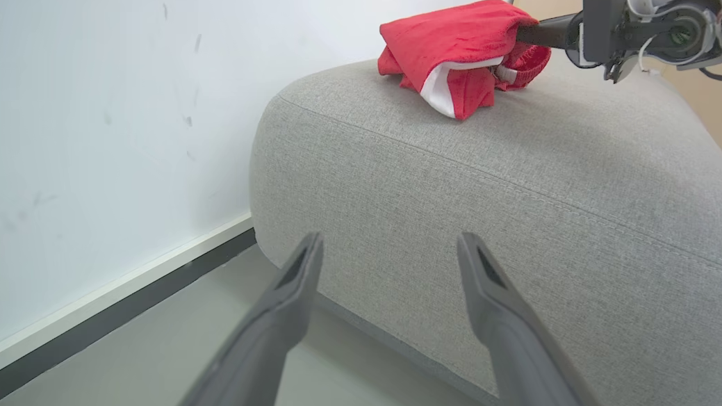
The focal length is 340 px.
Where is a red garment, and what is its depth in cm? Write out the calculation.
Location: (453, 49)
Edge pixels: (453, 8), (475, 109)
Span in the image = √((475 - 453)² + (109 - 8)²) = 103 px
True span ≈ 9.1 cm
Depth = focal length × true span / span in the image = 340 × 9.1 / 103 = 30.0 cm
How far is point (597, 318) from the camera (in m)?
0.26
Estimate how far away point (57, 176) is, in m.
0.34
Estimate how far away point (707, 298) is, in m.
0.23
